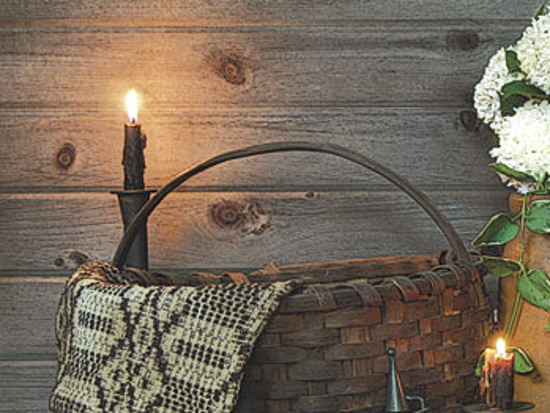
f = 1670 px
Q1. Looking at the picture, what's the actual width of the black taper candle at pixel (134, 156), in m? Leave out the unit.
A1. 0.02

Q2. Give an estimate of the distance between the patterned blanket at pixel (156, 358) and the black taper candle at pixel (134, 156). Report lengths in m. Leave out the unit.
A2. 0.29

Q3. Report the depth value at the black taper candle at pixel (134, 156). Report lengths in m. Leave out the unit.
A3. 1.72

